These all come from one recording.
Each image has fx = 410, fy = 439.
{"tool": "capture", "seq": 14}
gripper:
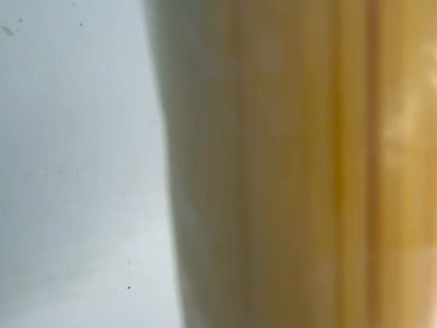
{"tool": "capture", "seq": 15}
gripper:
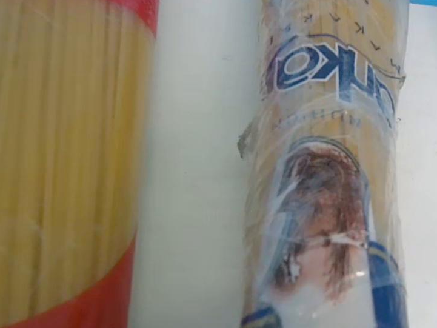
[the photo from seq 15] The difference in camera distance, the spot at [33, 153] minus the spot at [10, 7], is -2.2 cm.
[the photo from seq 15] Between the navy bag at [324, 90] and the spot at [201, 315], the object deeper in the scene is the spot at [201, 315].
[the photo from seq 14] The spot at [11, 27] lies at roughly 15.5 cm from the camera.
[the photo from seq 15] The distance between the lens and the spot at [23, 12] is 14.2 cm.
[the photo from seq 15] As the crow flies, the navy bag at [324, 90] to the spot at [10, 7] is 9.9 cm.
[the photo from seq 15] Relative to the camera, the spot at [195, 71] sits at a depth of 18.0 cm.
